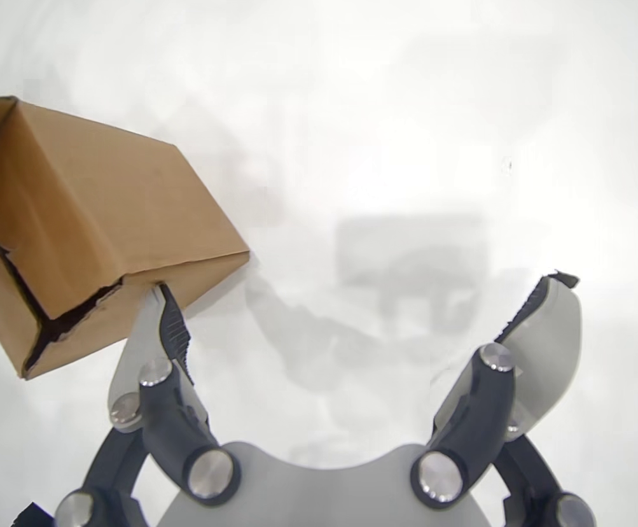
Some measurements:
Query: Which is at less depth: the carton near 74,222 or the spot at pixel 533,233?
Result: carton near 74,222
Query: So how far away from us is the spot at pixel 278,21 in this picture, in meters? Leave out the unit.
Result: 0.150
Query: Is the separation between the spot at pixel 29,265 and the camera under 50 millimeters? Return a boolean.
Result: false
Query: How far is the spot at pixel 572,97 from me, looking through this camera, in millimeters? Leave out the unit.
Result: 116
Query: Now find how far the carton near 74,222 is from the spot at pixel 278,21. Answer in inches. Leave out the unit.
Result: 5.2
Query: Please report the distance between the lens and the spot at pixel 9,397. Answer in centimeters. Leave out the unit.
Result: 27.5
